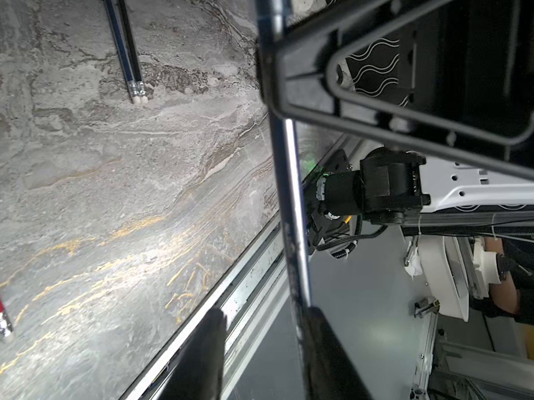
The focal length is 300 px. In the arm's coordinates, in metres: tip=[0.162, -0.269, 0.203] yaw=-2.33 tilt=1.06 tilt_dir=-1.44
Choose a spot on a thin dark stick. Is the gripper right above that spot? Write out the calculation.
Thin dark stick: pixel (134, 80)
Spot straight below the gripper: (70, 283)
Gap right in the picture ≈ 0.025 m
Gap up in the picture ≈ 0.159 m
Picture right, in the arm's axes = (cos(yaw), sin(yaw)) = (cos(-2.33), sin(-2.33)) = (-0.688, -0.725)
Picture up, in the arm's axes = (-sin(yaw), cos(yaw)) = (0.725, -0.688)
Move = gap right · picture right + gap up · picture up = 0.025 · (-0.688, -0.725) + 0.159 · (0.725, -0.688) = (0.098, -0.128) m
Target = tip + move = (0.162, -0.269) + (0.098, -0.128) = (0.260, -0.397) m
Distance to move = √(0.098² + (-0.128)²) = 0.161 m
Lined up (within 0.02 m)? 0.161 ≥ 0.02, so no
